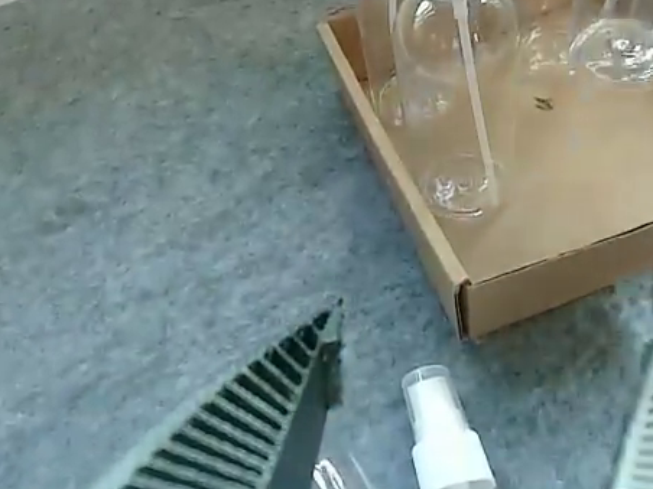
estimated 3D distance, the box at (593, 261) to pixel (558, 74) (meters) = 0.117
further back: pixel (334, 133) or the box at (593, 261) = pixel (334, 133)
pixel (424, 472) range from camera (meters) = 0.197
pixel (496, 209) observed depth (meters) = 0.256
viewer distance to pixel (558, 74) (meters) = 0.289
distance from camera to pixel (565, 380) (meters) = 0.217
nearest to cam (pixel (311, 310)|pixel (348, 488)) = pixel (348, 488)
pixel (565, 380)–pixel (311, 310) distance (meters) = 0.094
